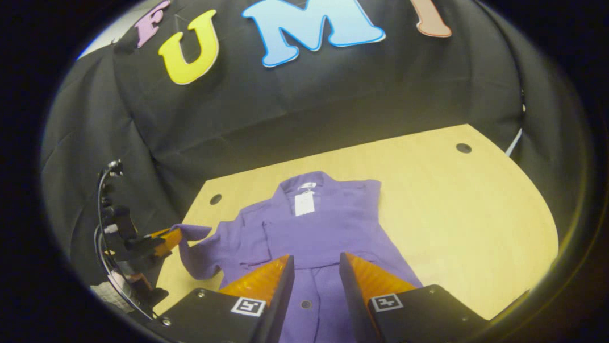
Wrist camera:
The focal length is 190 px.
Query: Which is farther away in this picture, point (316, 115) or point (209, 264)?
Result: Point (316, 115) is further.
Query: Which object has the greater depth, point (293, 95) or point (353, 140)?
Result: That would be point (353, 140).
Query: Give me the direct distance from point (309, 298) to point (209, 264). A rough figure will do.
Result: roughly 11 in
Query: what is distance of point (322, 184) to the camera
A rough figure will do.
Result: I'd say 19 in.
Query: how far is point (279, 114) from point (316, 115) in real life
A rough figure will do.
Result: About 5 in apart.
